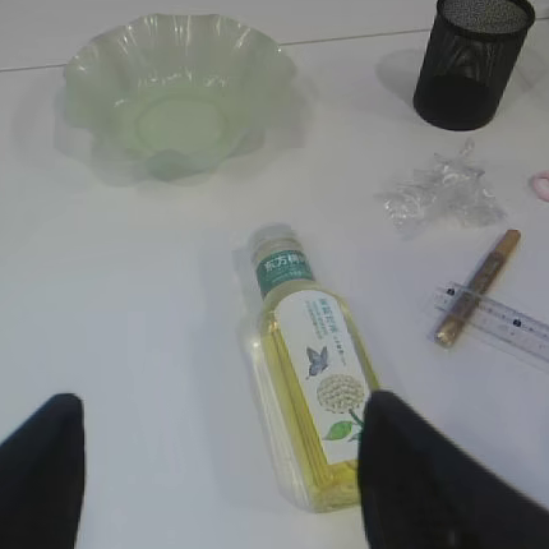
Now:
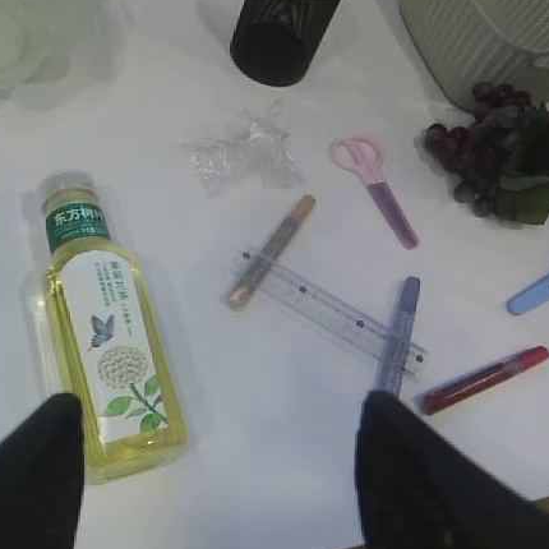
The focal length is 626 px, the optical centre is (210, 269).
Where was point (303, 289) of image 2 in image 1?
[517, 322]
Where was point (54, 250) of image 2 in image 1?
[265, 294]
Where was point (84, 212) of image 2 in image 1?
[291, 258]
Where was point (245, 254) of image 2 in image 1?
[450, 291]
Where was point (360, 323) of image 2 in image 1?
out of view
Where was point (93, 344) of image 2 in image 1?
[310, 373]
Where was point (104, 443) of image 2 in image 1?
[328, 465]
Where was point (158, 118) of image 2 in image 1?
[349, 173]
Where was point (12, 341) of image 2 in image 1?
[233, 378]
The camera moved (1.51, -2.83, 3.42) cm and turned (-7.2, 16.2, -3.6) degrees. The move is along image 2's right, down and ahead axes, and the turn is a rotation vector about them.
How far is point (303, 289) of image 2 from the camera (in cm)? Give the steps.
In image 1: (517, 322)
Lens distortion: small
Without the rotation = (517, 322) rotated by (7.2, -16.2, 3.6) degrees = (318, 254)
Parallax in y = 254 - 289 = -35 px
Pixels from centre = 254 - 269 = -15 px
Depth = (focal length * move down - pixels from centre * move ahead) / parallax = (626 * (-2.83) - (-15) * 3.42) / (-35) = (-1771.58 - (-51.3)) / (-35) = -1720.28 / (-35) = 49.2 cm
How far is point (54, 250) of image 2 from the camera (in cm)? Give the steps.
In image 1: (265, 294)
Lens distortion: small
Without the rotation = (265, 294) rotated by (7.2, -16.2, 3.6) degrees = (87, 212)
Parallax in y = 212 - 250 = -38 px
Pixels from centre = 212 - 269 = -57 px
Depth = (focal length * move down - pixels from centre * move ahead) / parallax = (626 * (-2.83) - (-57) * 3.42) / (-38) = (-1771.58 - (-194.94)) / (-38) = -1576.64 / (-38) = 41.5 cm
